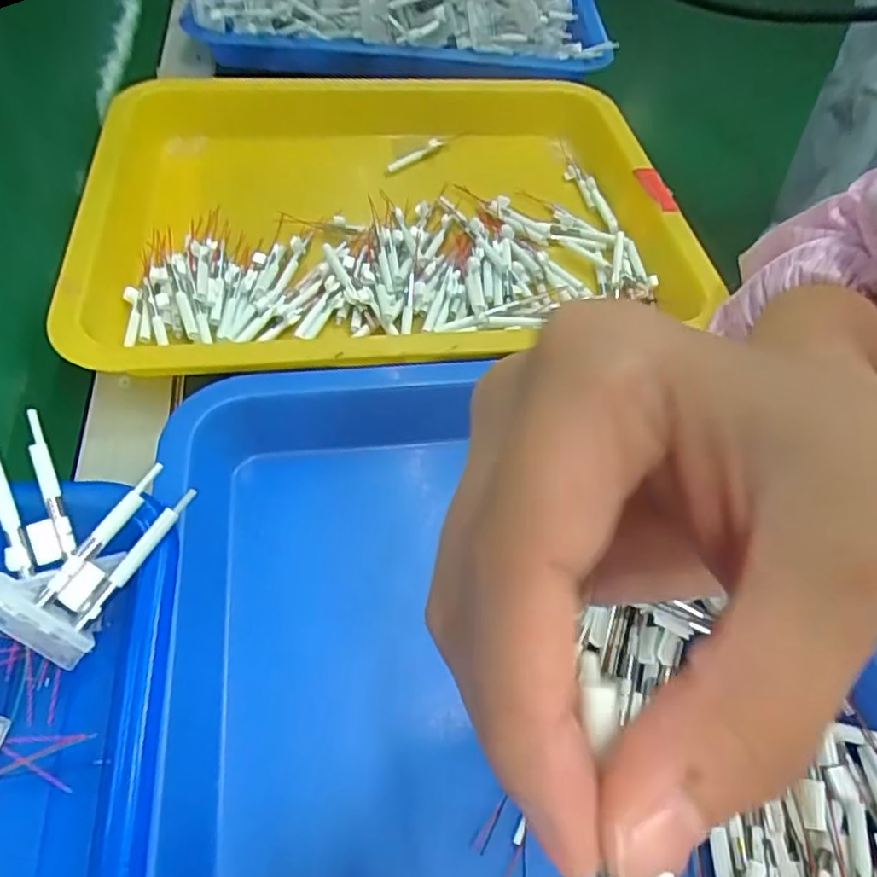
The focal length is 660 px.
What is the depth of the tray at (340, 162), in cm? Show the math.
Edges: (57, 274), (721, 278)
Physical size ≈ 40.9 cm
Size in the image = sqrt((721 - 57)^2 + (278 - 274)^2) = 664 px
Depth = focal length * physical size / size in the image = 660 * 40.9 / 664 = 40.7 cm
